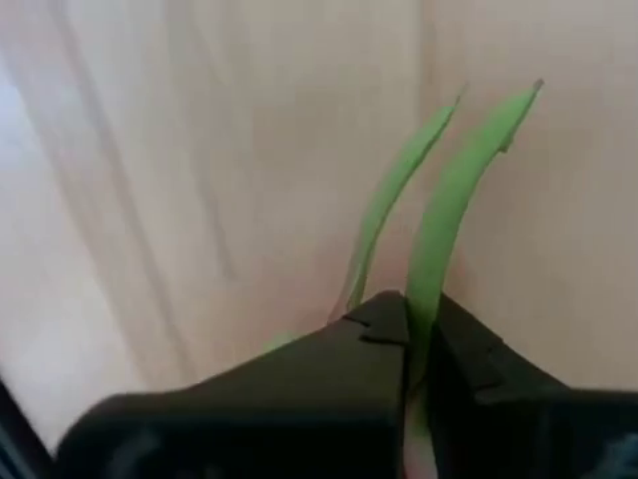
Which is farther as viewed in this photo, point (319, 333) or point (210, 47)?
point (210, 47)

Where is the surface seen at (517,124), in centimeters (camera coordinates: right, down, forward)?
(5.7, -3.3, 11.7)

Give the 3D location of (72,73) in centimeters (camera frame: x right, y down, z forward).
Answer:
(-7.1, -4.8, 13.1)

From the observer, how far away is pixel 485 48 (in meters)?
0.110

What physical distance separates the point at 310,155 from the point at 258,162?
16mm

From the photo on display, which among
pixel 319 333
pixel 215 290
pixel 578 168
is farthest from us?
pixel 215 290

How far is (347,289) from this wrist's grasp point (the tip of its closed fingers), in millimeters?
44

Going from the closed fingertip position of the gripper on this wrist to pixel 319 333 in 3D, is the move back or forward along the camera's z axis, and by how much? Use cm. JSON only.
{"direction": "back", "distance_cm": 2.7}

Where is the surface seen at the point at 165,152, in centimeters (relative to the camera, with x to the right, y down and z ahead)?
(-4.7, -2.7, 13.8)

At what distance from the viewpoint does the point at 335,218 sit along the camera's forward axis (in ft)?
0.458

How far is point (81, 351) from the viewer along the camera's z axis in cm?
18.5

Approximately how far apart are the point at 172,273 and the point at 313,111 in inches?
3.10

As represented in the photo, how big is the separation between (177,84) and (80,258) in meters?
0.077

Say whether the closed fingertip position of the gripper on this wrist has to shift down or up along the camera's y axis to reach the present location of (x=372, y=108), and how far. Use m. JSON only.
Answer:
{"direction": "up", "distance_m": 0.056}

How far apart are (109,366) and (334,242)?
0.115 meters

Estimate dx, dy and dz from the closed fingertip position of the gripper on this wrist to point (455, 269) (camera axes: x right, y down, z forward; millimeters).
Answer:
(25, -9, 34)

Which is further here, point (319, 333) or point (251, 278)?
point (251, 278)

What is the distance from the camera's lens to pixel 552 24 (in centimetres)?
10.5

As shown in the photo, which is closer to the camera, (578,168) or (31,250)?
(578,168)

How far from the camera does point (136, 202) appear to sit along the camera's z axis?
14.8 cm

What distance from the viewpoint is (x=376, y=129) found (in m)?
0.124

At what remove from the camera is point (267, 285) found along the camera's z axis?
15.5 centimetres

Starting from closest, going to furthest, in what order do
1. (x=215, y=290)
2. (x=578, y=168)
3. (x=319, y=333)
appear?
(x=319, y=333), (x=578, y=168), (x=215, y=290)

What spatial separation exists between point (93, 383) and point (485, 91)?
19.3 cm

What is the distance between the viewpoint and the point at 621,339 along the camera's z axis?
14.4 cm

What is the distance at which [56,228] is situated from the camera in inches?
6.22

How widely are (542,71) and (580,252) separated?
0.059m
